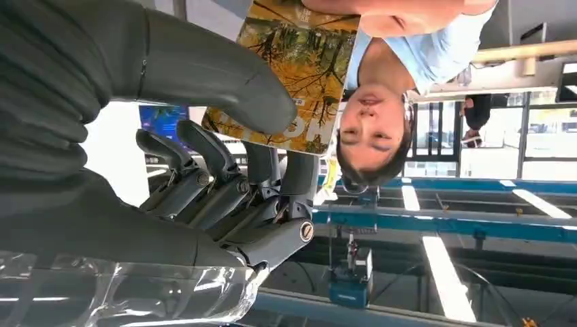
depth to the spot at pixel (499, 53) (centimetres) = 203
